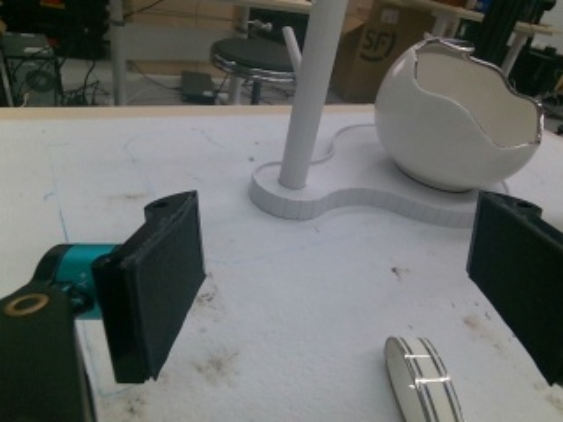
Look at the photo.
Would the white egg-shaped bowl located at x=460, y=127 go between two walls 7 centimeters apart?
nope
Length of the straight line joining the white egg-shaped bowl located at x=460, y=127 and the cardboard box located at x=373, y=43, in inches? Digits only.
96.2
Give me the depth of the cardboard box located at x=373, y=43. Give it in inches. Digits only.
96.6
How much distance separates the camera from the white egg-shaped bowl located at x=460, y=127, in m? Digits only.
0.264
